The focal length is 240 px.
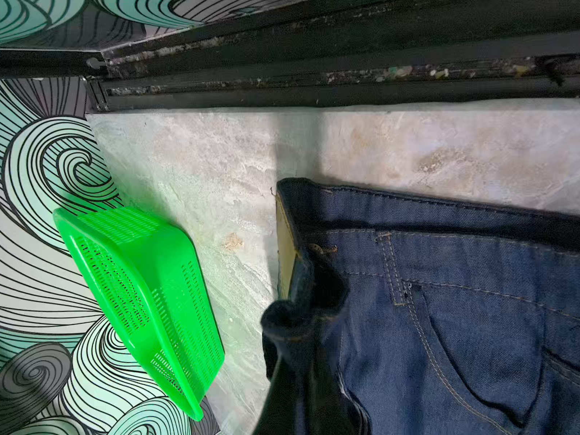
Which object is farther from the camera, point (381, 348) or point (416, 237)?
point (381, 348)

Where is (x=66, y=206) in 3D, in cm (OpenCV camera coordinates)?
(-38.5, -1.8, 44.0)

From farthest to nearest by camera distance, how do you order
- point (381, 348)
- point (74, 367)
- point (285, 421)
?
point (74, 367) > point (381, 348) > point (285, 421)

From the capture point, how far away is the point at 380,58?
0.16m

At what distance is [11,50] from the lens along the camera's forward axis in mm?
334

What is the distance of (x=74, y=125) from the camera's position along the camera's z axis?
0.42m

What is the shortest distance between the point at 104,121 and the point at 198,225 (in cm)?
21.4

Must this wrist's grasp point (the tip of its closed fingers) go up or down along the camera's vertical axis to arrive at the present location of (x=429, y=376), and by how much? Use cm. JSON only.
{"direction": "down", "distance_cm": 6.8}

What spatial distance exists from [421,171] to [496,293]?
0.08 meters

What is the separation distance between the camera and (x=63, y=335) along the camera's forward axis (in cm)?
48.2

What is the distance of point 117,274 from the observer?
504mm

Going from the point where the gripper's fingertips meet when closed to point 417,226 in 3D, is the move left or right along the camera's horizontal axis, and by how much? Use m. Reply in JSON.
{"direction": "right", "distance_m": 0.084}

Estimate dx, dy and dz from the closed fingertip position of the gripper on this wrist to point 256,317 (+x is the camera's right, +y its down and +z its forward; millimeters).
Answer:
(-53, 91, 275)

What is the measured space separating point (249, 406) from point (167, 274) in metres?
0.42

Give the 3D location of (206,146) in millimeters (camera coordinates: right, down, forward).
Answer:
(-89, -72, 268)

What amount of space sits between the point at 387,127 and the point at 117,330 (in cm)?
64.5

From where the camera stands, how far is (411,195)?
0.16 m

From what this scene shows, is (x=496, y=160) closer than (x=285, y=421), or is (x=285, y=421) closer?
(x=285, y=421)

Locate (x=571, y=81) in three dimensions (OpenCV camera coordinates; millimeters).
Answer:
(137, -62, 111)

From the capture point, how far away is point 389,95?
0.528ft

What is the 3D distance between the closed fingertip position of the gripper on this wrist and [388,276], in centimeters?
11.1

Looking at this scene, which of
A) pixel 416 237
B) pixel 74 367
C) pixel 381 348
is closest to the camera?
pixel 416 237

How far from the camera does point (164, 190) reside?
0.37 meters

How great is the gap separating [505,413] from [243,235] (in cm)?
26.8

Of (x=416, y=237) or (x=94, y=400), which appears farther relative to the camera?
(x=94, y=400)

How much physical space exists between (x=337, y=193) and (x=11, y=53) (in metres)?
0.46

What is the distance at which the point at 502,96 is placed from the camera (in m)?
0.13
